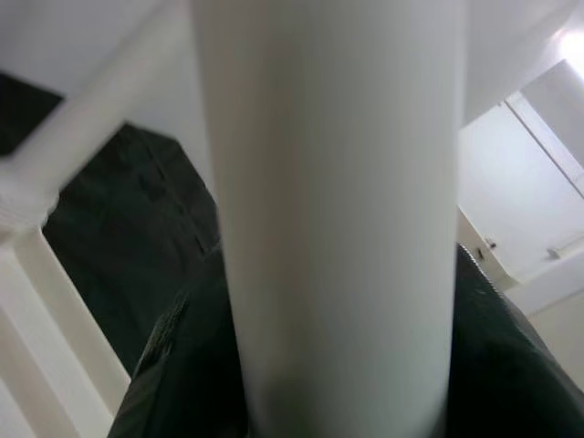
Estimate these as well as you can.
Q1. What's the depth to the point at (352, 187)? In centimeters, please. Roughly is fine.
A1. 5 centimeters

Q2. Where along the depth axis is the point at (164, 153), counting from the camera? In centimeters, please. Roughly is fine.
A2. 81 centimeters

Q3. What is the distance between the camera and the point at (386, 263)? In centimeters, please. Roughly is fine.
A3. 6 centimeters

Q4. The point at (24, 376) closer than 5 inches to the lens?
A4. no

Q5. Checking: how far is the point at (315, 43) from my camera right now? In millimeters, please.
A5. 50 millimeters

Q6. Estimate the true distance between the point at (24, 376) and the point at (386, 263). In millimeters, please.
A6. 357 millimeters

